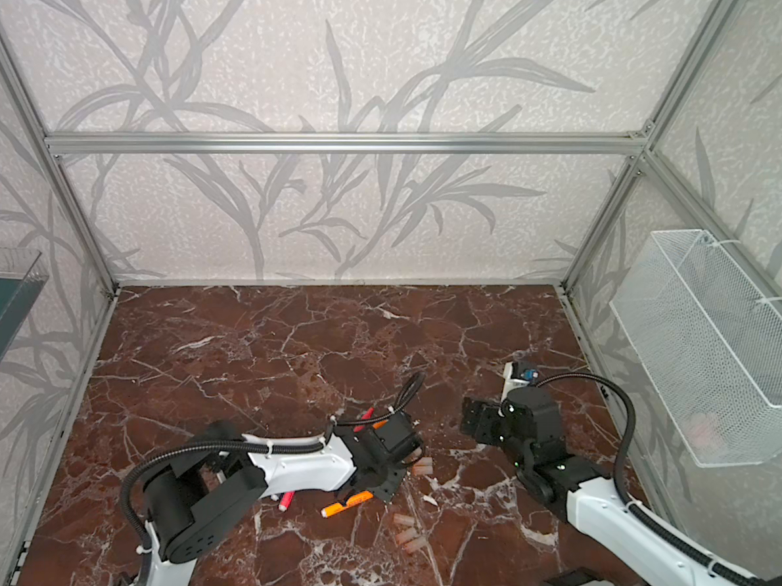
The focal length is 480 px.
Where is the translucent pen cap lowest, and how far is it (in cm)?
(409, 537), 83.9 cm
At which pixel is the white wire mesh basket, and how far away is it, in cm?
(725, 393), 78.5 cm
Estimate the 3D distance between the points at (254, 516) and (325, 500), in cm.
13.1
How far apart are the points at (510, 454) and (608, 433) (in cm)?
40.0
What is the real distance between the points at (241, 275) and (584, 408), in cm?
85.8
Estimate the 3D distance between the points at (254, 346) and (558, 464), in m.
0.683
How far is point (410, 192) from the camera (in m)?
1.086
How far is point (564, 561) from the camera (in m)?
0.820
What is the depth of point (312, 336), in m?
1.135
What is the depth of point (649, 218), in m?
0.996
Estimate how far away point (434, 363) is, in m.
1.086
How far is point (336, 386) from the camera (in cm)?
104.4
